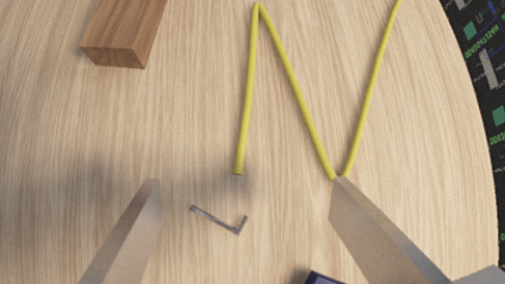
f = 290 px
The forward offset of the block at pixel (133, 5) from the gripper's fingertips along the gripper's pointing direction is three inches.
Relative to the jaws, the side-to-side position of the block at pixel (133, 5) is three inches left.
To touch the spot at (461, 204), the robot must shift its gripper six inches right, one inch down and one inch forward.
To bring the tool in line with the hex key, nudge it left.
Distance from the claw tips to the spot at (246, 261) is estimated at two inches.
